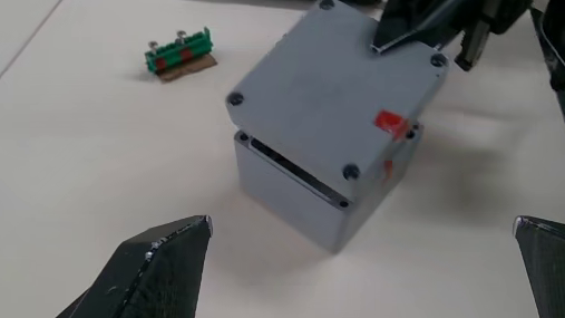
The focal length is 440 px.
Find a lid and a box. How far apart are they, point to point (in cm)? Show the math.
Lid: at (338, 96), depth ~ 19.1 cm
Box: at (311, 191), depth ~ 19.8 cm
Difference in the image plane ~ 4.3 cm
Depth difference = 19.8 - 19.1 = 0.7 cm
Straight-line distance = sqrt(difference in the image plane**2 + depth difference**2) = sqrt(4.3**2 + 0.7**2) = 4.4 cm
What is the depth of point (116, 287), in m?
0.065
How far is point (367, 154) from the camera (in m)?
0.176
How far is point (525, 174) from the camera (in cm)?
26.4
